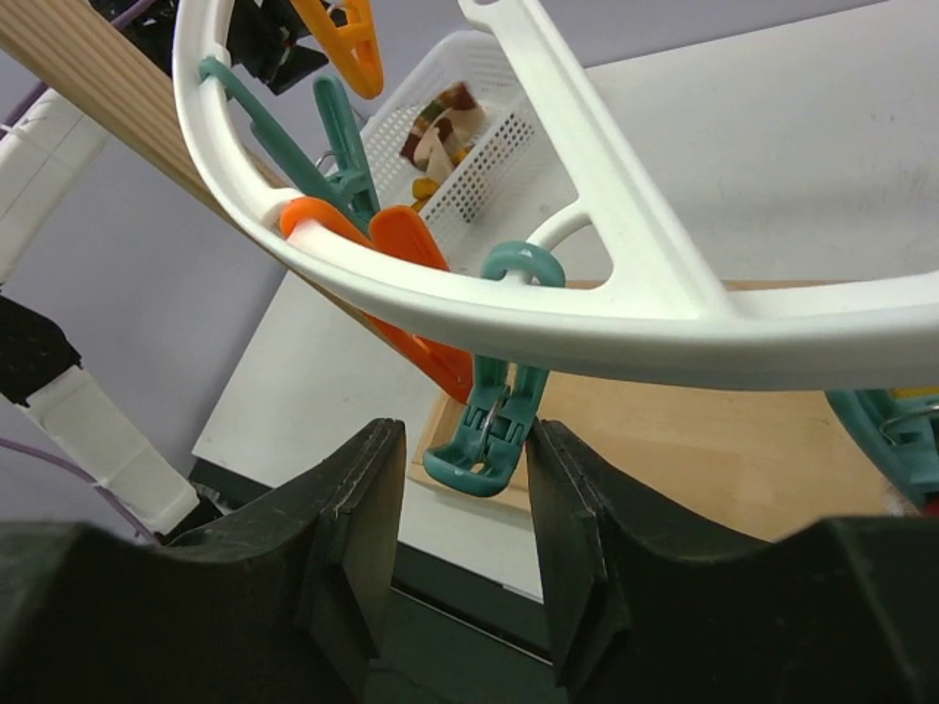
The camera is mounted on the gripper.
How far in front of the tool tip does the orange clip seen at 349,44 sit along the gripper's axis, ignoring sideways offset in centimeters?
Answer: 15.1 centimeters
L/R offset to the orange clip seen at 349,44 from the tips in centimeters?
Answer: 4.2 centimeters left
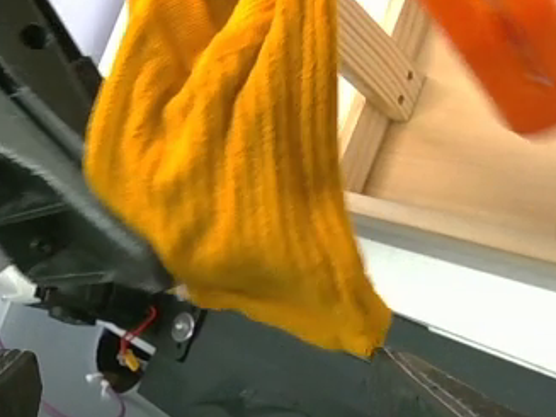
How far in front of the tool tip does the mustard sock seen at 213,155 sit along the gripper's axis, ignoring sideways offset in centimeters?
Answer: 2.3 centimeters
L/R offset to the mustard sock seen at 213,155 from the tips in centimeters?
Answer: 0.5 centimeters right
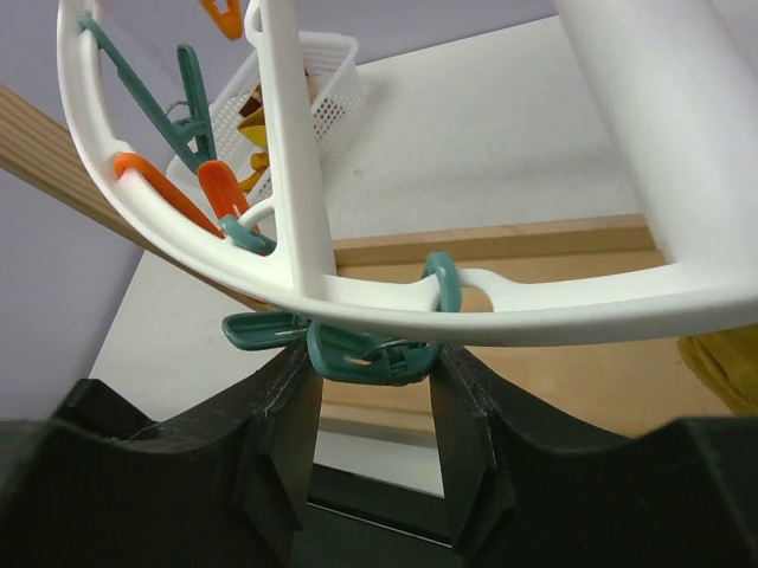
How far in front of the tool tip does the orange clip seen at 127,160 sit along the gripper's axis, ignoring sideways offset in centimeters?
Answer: 4.0 centimeters
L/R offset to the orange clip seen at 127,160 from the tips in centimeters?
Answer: 7.5 centimeters left
